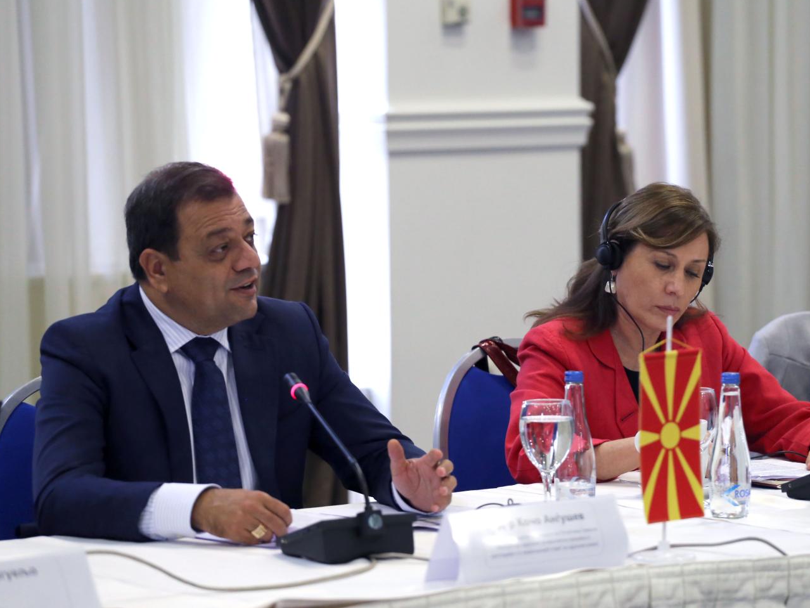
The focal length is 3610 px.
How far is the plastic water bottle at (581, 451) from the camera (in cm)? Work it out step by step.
Edge pixels: (576, 370), (575, 498)
Actual size ≈ 18.1 cm
Size in pixels = √((576 − 575)² + (498 − 370)²) = 128 px
Depth = focal length × actual size / size in pixels = 3610 × 18.1 / 128 = 510.5 cm
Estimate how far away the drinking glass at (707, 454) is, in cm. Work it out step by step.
Edge pixels: (707, 387), (707, 506)
Actual size ≈ 17.0 cm
Size in pixels = 506 − 387 = 119 px
Depth = focal length × actual size / size in pixels = 3610 × 17.0 / 119 = 515.7 cm
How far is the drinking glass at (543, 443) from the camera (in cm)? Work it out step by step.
Edge pixels: (547, 398), (547, 500)
Actual size ≈ 14.3 cm
Size in pixels = 500 − 398 = 102 px
Depth = focal length × actual size / size in pixels = 3610 × 14.3 / 102 = 506.1 cm
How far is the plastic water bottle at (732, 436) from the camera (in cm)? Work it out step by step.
Edge pixels: (734, 372), (728, 518)
Actual size ≈ 20.6 cm
Size in pixels = √((734 − 728)² + (518 − 372)²) = 146 px
Depth = focal length × actual size / size in pixels = 3610 × 20.6 / 146 = 509.4 cm
